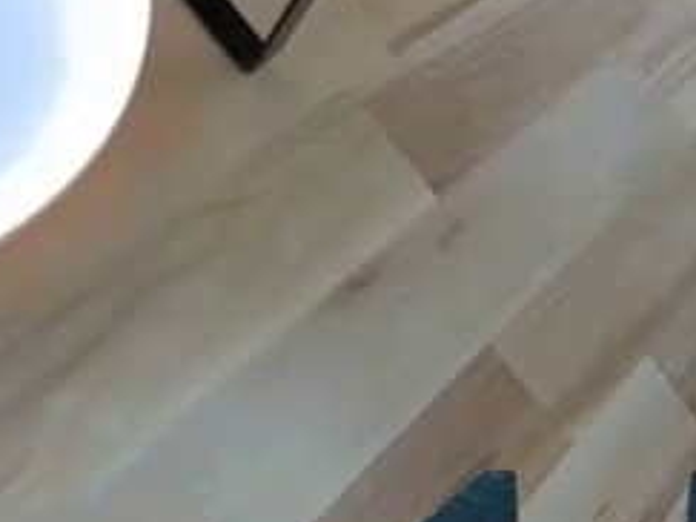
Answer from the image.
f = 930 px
(1) depth from camera for the point at (181, 374)
Solution: Approximately 25.0 cm
(2) What distance is the point at (396, 187) from the camera at?
Solution: Approximately 29.5 cm
(3) What is the direct line distance between the point at (600, 460) and the point at (396, 187)?
Solution: Approximately 11.0 cm
(4) Checking: how far is the point at (147, 374) from the point at (58, 78)?
Solution: Approximately 7.6 cm
(5) Could you estimate how far the point at (694, 170) is from the camera?
Solution: Approximately 35.7 cm
(6) what is the distance from camera to the point at (600, 460) minus the distance to the point at (58, 78)
Solution: Approximately 4.4 cm
